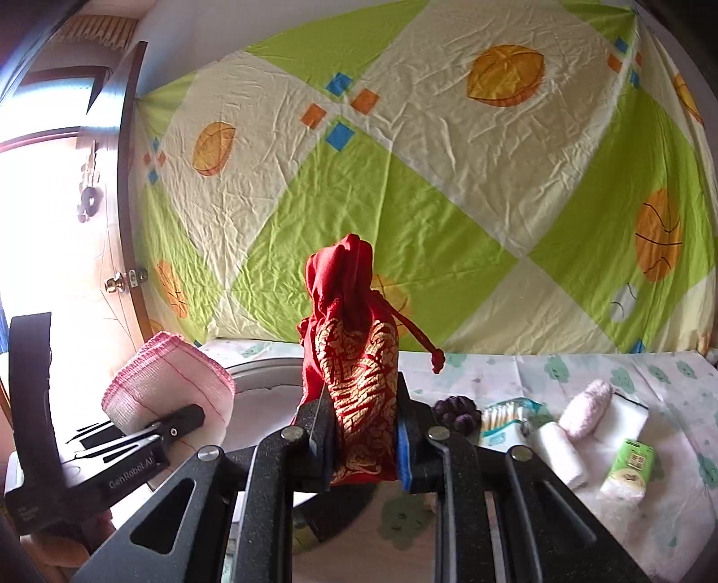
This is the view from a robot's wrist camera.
**Is the white gauze roll @ 561,453 nearer the camera than the floral tablecloth @ 529,373, or is it the reverse?**
I'd say the white gauze roll.

**Find the depth of the pink fluffy roll @ 588,404.**
The camera is 186 mm from the pink fluffy roll @ 588,404.

**Tell which is farther away: the spot at pixel 389,521 or the spot at pixel 284,353.**
Looks like the spot at pixel 284,353.

